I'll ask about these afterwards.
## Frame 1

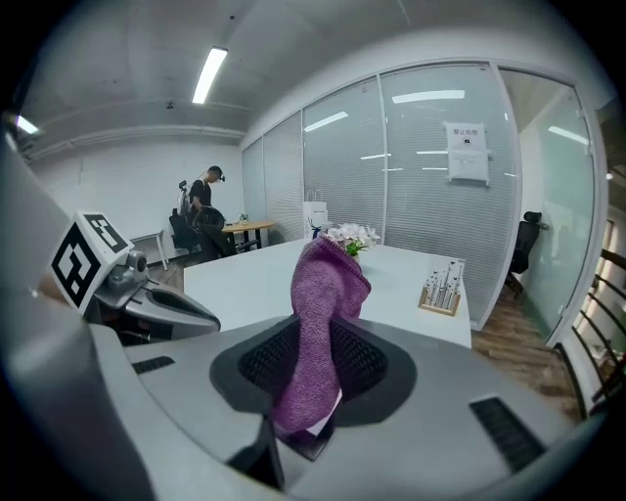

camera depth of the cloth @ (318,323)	10.1 centimeters
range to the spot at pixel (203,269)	59.7 centimeters
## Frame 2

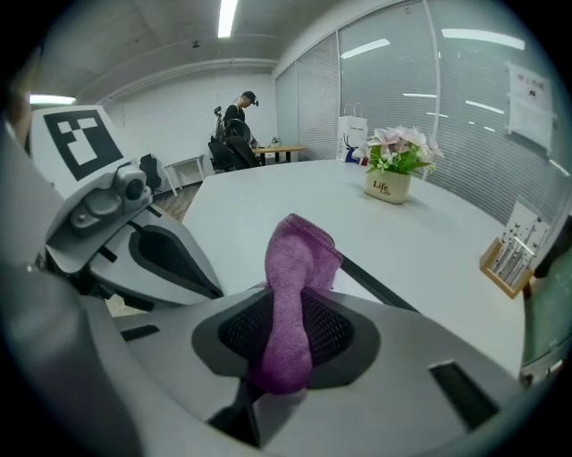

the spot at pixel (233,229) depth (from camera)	22.9 centimeters
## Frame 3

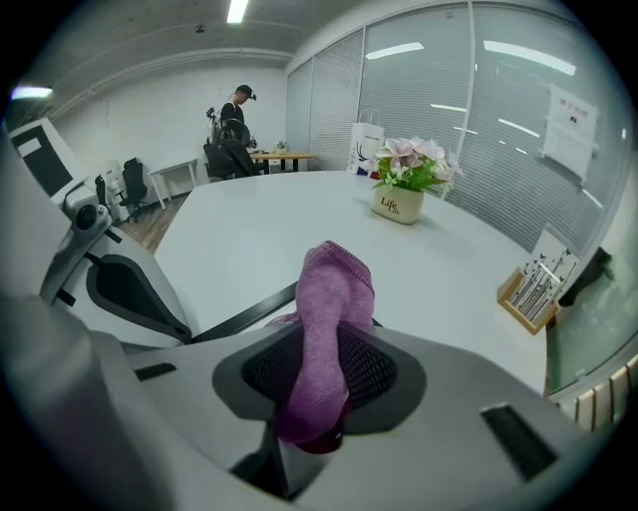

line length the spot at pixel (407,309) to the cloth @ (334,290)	10.0 centimeters
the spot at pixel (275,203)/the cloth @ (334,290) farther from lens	the spot at pixel (275,203)
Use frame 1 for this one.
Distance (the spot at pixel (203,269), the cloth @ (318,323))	72.5 centimeters
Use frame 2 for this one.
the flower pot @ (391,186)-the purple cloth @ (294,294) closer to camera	the purple cloth
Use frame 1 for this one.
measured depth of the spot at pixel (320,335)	9.8 centimeters
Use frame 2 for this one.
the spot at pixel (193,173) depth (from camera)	308.1 centimeters
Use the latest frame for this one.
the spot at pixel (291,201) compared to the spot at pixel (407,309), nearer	the spot at pixel (407,309)
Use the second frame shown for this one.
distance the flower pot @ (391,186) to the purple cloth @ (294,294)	34.5 centimeters
